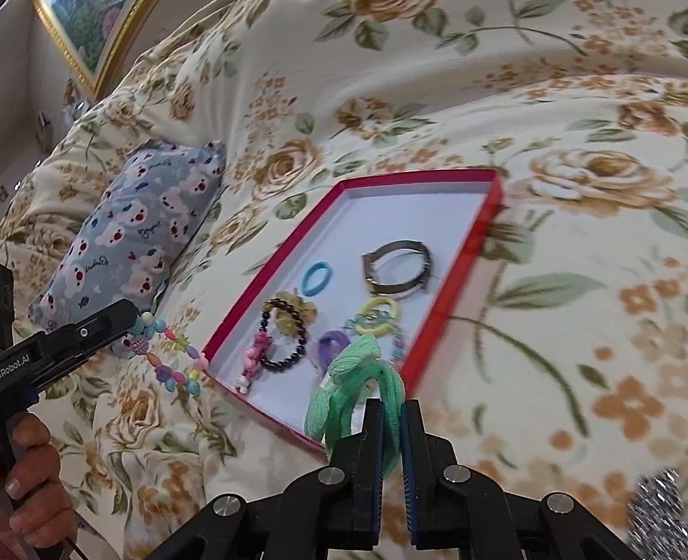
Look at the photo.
Distance of the wristwatch at pixel <398, 268> from the lens in inches?
12 inches
Distance of the blue bear-print pillow at pixel <145, 230> from the lens in inches?
26 inches
Distance of the red-rimmed box at pixel <420, 177> from the lens in inches?
14 inches
Distance of point <287, 113> from the lens in inches?
24 inches
